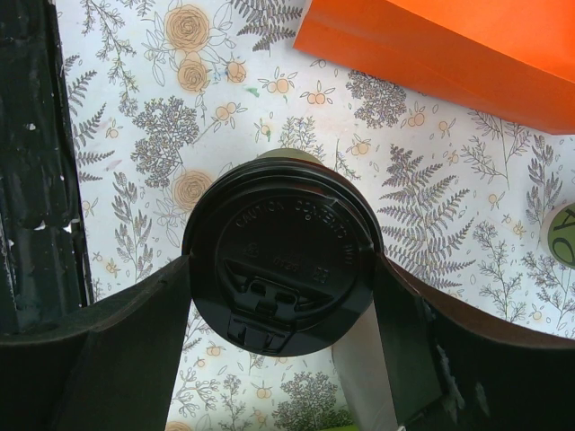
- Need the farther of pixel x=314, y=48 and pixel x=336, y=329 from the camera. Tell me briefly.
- Of pixel x=314, y=48 and pixel x=336, y=329, the one farther from the camera is pixel x=314, y=48.
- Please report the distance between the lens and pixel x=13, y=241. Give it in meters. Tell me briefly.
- Pixel x=13, y=241 appears at a camera distance of 0.336 m.
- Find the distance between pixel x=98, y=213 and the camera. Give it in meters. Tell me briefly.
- The camera sees pixel x=98, y=213 at a depth of 0.334 m.
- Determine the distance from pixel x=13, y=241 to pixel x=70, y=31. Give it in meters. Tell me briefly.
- Pixel x=13, y=241 and pixel x=70, y=31 are 0.202 m apart.
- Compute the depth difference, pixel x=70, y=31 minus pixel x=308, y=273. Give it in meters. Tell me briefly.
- Relative to the camera, pixel x=70, y=31 is deeper than pixel x=308, y=273 by 0.166 m.
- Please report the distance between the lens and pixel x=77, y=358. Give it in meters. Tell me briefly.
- From the viewpoint of this photo, pixel x=77, y=358 is 0.065 m away.
